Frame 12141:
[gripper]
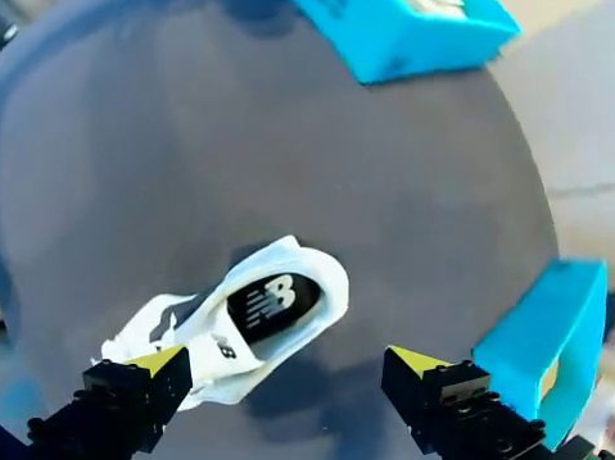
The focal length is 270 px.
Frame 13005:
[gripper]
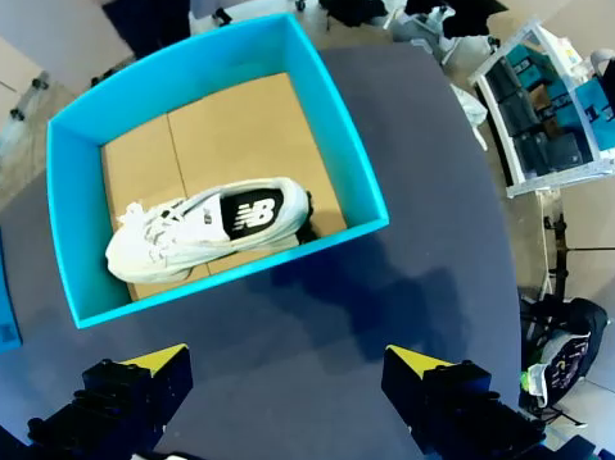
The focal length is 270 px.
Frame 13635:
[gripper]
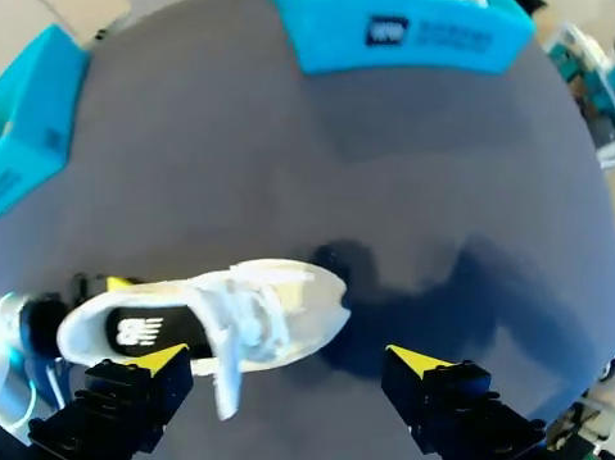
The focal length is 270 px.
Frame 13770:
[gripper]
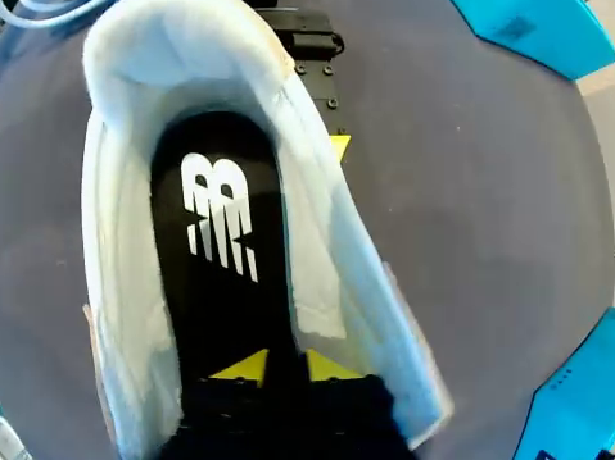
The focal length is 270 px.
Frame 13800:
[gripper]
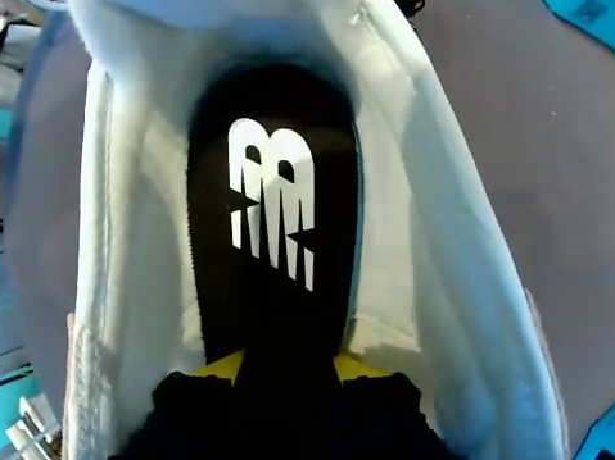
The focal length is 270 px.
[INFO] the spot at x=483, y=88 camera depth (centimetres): 11.6
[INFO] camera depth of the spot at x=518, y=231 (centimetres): 11.5
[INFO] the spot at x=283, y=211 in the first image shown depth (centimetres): 28.7
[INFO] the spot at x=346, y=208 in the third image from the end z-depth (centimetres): 29.5
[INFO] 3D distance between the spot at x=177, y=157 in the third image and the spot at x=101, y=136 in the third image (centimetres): 16.5
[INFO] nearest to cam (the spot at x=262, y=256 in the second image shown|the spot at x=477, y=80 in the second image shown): spot at x=262, y=256 in the second image shown
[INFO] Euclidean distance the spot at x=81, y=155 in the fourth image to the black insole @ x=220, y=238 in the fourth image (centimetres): 14.0
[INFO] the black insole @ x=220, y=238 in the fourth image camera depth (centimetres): 11.1
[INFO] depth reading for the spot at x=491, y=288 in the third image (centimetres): 28.3
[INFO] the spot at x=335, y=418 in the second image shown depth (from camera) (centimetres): 36.9
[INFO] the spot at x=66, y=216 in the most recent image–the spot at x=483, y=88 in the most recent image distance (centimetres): 29.8
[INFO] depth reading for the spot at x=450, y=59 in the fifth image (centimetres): 11.8
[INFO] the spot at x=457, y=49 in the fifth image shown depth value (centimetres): 11.7
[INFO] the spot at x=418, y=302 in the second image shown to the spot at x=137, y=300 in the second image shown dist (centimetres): 45.0
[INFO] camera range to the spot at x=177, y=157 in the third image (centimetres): 30.4
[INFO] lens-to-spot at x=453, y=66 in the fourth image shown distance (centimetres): 18.5
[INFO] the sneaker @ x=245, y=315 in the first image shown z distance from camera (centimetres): 23.7
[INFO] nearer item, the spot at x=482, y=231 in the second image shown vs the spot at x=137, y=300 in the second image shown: spot at x=137, y=300 in the second image shown
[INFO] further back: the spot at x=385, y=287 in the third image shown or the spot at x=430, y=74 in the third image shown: spot at x=430, y=74 in the third image shown
